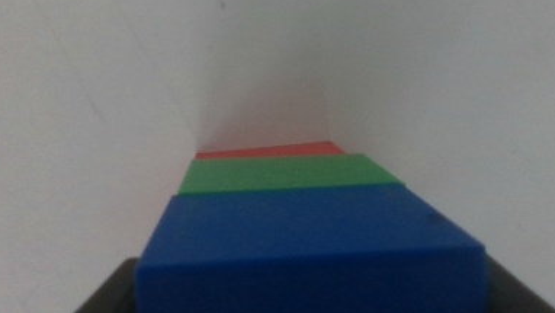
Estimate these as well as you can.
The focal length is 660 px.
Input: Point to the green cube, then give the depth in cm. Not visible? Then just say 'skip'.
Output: <286, 175>, 19.0 cm
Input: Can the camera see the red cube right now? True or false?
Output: True
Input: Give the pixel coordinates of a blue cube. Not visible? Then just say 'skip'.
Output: <313, 293>
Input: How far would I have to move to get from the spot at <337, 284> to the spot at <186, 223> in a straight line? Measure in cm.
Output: 4.2
